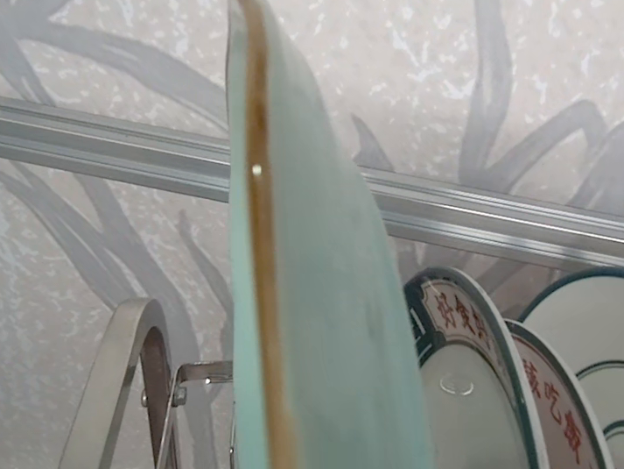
Of the point at 613,321 and the point at 593,33, the one farther from the camera is the point at 593,33.
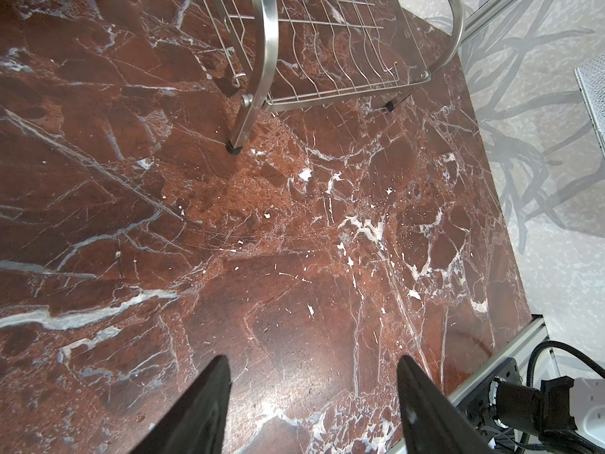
Of the point at 120,412 and the point at 599,338, the one farther from the camera is the point at 599,338.
